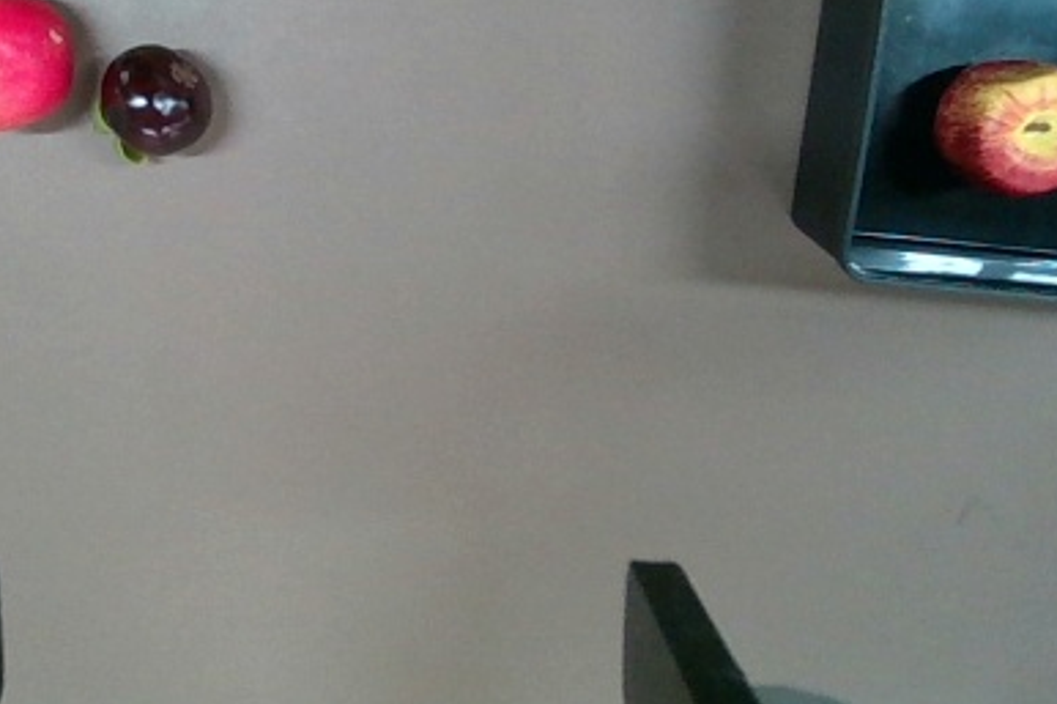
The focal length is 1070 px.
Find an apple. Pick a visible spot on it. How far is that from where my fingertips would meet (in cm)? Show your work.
Where the fingertips would meet: pixel (311, 615), depth ~ 16.4 cm
Apple: pixel (1017, 121), depth ~ 53.4 cm
Forward = object depth - fingertip depth = 53.4 - 16.4 = 37.0 cm
Right of the fingertips ~ 33.4 cm
Down from the fingertips ~ -10.9 cm
Distance = sqrt(forward**2 + right**2 + down**2) = sqrt(37.0**2 + 33.4**2 + (-10.9)**2) = 51.0 cm
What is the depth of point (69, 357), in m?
0.638
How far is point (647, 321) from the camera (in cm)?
62.1
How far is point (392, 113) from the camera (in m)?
0.608
